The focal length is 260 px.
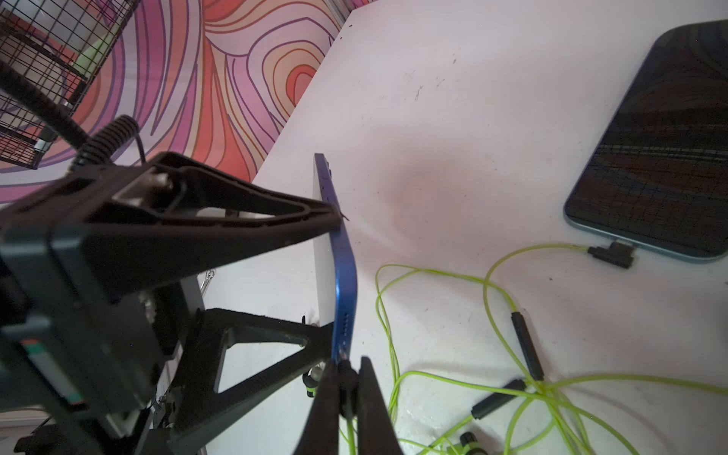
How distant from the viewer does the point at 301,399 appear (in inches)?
10.14

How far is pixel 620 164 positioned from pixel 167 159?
0.264m

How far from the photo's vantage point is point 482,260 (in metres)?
0.205

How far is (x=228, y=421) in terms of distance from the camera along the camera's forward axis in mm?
119

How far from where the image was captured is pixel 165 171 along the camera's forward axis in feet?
0.326

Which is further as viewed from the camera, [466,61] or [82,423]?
[466,61]

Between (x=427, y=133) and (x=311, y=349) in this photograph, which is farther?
(x=427, y=133)

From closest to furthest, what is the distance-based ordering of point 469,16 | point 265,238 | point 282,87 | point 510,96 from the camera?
point 265,238 < point 510,96 < point 469,16 < point 282,87

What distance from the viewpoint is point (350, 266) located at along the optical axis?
0.309 ft

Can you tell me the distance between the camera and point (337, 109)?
1.444ft

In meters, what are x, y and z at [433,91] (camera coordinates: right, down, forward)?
(0.101, -0.156, 0.314)

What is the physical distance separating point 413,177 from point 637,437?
0.227 metres

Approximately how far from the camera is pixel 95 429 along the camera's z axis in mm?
96

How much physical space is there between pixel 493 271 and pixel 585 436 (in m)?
0.096

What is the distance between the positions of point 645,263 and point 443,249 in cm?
12.0

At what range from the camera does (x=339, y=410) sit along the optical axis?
73 millimetres

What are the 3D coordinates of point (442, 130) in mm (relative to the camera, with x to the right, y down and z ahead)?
(100, -99, 281)
